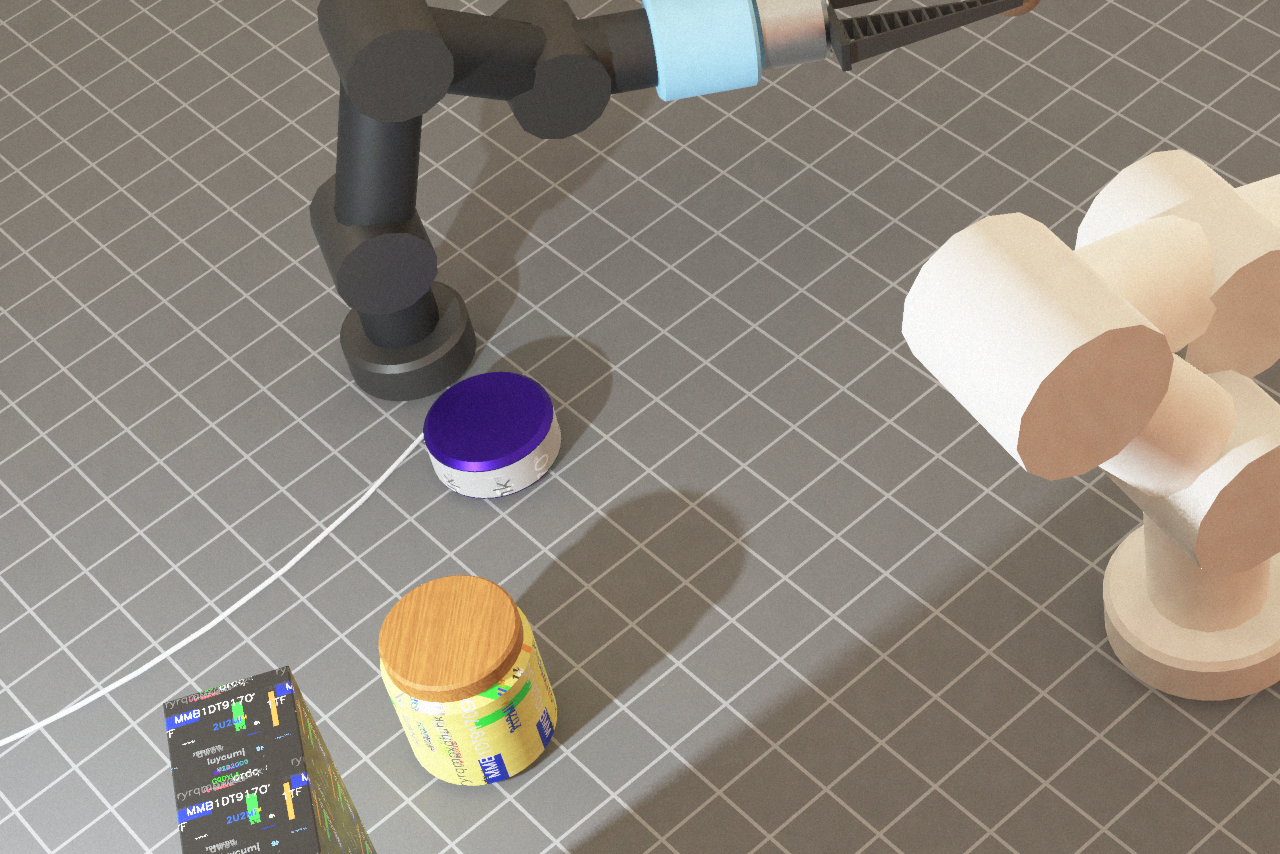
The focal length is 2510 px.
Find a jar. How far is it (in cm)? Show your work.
Pixel: (467, 680)
Opposite edges: (428, 582), (506, 777)
Size in the image = √((506 - 428)² + (777 - 582)²) = 210 px
Physical size ≈ 12.1 cm
Distance = focal length × physical size / size in the image = 2510 × 12.1 / 210 = 144.6 cm
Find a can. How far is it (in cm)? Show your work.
Pixel: (492, 435)
Opposite edges: (430, 455), (555, 414)
Size in the image = √((555 - 430)² + (455 - 414)²) = 132 px
Physical size ≈ 8.3 cm
Distance = focal length × physical size / size in the image = 2510 × 8.3 / 132 = 157.8 cm
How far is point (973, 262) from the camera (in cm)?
118.4
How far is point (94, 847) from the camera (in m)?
1.471
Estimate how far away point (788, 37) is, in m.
1.619
